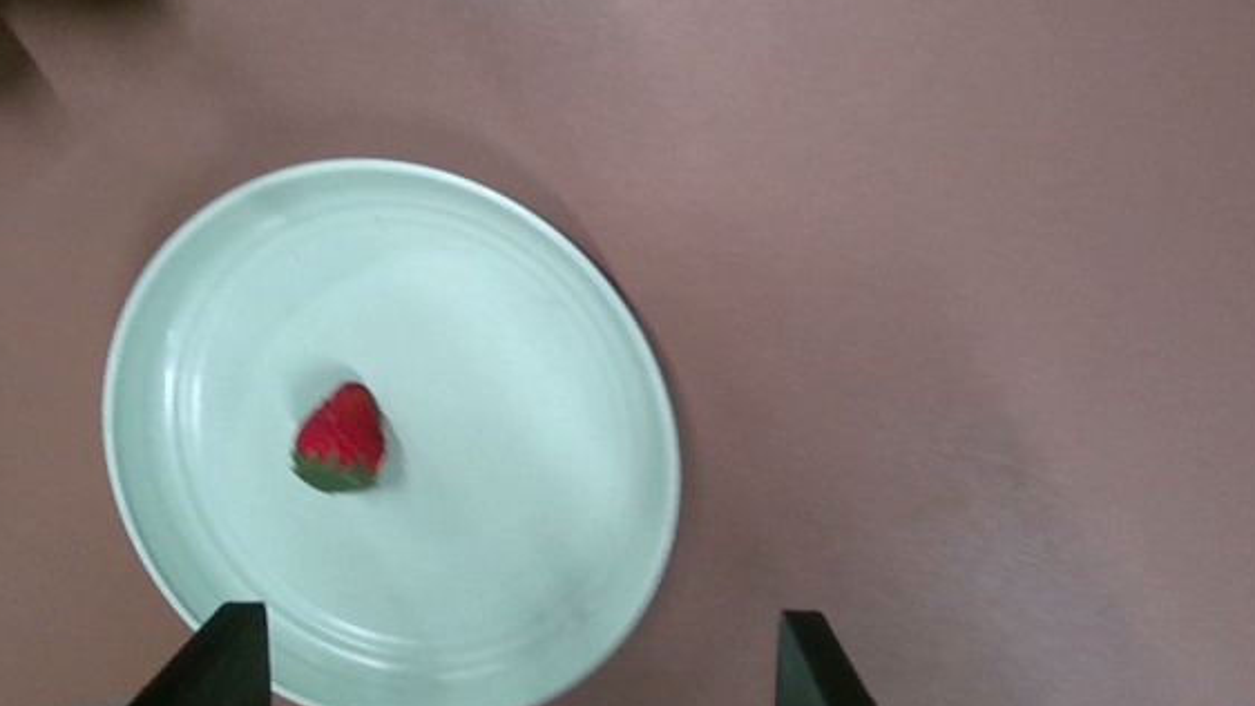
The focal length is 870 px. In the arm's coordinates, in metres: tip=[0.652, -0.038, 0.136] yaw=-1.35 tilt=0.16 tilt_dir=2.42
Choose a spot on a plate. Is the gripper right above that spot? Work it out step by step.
Plate: at (528, 342)
Spot straight below the gripper: (600, 440)
Gap right in the image ≈ -0.024 m
Gap up in the image ≈ 0.034 m
Image right, in the arm's axes = (cos(yaw), sin(yaw)) = (cos(-1.35), sin(-1.35)) = (0.219, -0.976)
Image up, in the arm's axes = (-sin(yaw), cos(yaw)) = (0.976, 0.219)
Move = gap right × image right + gap up × image up = -0.024 × (0.219, -0.976) + 0.034 × (0.976, 0.219) = (0.028, 0.031) m
Target = tip + move = (0.652, -0.038) + (0.028, 0.031) = (0.680, -0.007) m
Length of the move = √(0.028² + 0.031²) = 0.042 m
Lined up (within 0.02 m)? 0.042 ≥ 0.02, so no
